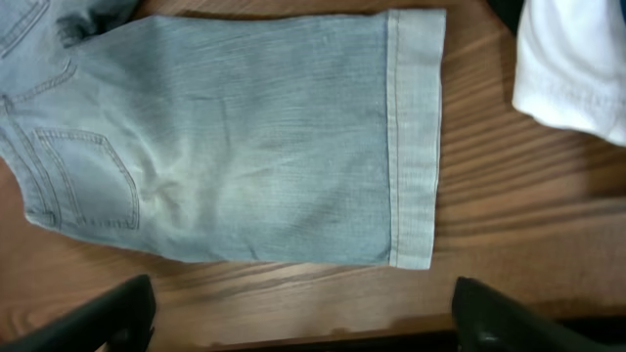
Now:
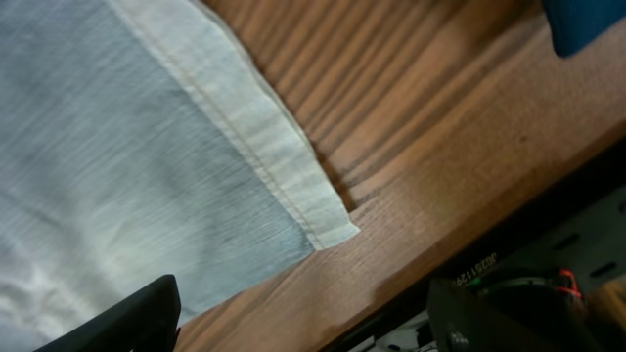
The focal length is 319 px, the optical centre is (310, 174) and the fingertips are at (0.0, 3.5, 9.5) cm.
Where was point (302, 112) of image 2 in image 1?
[446, 171]
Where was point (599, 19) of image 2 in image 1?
out of view
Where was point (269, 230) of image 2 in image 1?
[369, 231]
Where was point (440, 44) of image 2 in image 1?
[565, 181]
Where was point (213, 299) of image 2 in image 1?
[280, 256]
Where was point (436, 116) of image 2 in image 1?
[532, 223]
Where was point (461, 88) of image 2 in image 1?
[561, 216]
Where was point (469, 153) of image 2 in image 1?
[538, 261]
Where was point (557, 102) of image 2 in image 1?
[621, 262]
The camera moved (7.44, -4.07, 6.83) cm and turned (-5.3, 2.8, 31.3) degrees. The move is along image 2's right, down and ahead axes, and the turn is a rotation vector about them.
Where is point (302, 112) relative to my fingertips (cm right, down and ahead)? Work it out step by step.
Match in image 1: (446, 171)
Lens distortion: small
Without the rotation = (446, 171) rotated by (5.3, -2.8, -31.3) degrees = (402, 77)
Parallax in x = 402 − 302 = 100 px
Pixels from centre = 402 − 310 = 92 px
Depth = (focal length × move right − pixels from centre × move ahead) ÷ parallax = (319 × 7.44 − 92 × 6.83) ÷ 100 = (2373.36 − 628.36) ÷ 100 = 1745 ÷ 100 = 17.4 cm
Right of the camera = (x − centre x) × depth ÷ focal length = (302 − 310) × 17.4 ÷ 319 = -0.4 cm
Down from the camera = (y − centre y) × depth ÷ focal length = (112 − 174) × 17.4 ÷ 319 = -3.4 cm
Offset = (right, down, depth) − fingertips = (-0.4, -3.4, 17.4) − (0.0, 3.5, 9.5) = (-0.4, -6.9, 7.9) cm
Between the fingers? no
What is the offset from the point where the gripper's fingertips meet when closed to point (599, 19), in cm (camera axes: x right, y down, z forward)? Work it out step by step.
Match in image 1: out of view, so can't triangulate
Depth by eye ≈ 13.5 cm
Right of the camera ≈ 12.4 cm
Down from the camera ≈ -6.7 cm
Offset = (right, down, depth) − fingertips = (12.4, -6.7, 13.5) − (0.0, 3.5, 9.5) = (12.4, -10.2, 4.0) cm
Between the fingers? no
